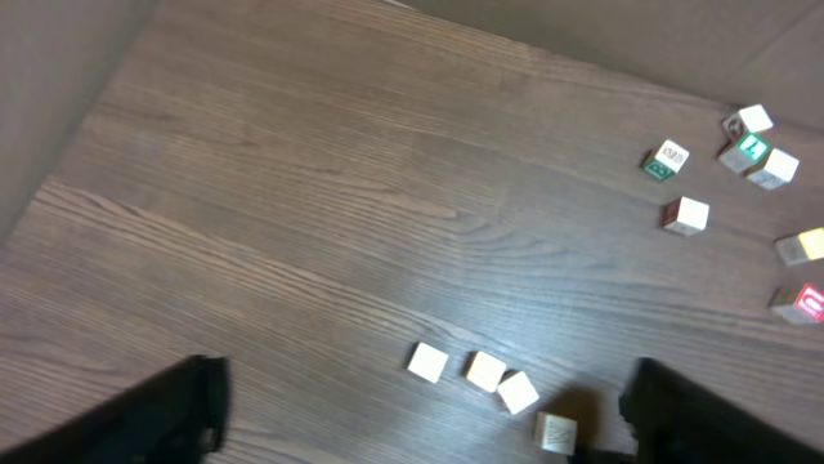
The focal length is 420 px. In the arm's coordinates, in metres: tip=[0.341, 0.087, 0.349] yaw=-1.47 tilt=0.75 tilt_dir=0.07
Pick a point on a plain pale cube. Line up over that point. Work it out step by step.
Plain pale cube: pixel (428, 362)
Spot straight below the gripper: (400, 365)
Gap right in the picture ~ 0.026 m
Gap up in the picture ~ 0.003 m
Picture right, in the arm's axes = (cos(yaw), sin(yaw)) = (cos(-1.47), sin(-1.47)) = (0.101, -0.995)
Picture up, in the arm's axes = (-sin(yaw), cos(yaw)) = (0.995, 0.101)
Move = gap right * picture right + gap up * picture up = 0.026 * (0.101, -0.995) + 0.003 * (0.995, 0.101) = (0.006, -0.026) m
Target = tip + move = (0.341, 0.087) + (0.006, -0.026) = (0.347, 0.061) m
Distance to move = sqrt(0.006**2 + (-0.026)**2) = 0.027 m
Lined up to begin with (within 0.02 m)? 0.027 >= 0.02, so no
